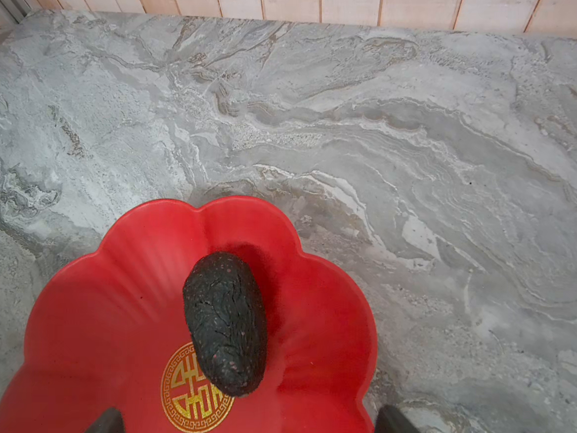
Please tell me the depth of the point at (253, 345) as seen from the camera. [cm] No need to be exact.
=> 21 centimeters
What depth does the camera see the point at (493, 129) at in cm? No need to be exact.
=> 30 centimeters
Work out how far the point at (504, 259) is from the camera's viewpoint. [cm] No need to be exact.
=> 25 centimeters
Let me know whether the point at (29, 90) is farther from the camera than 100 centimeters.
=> no
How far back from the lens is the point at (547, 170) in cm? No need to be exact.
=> 28 centimeters
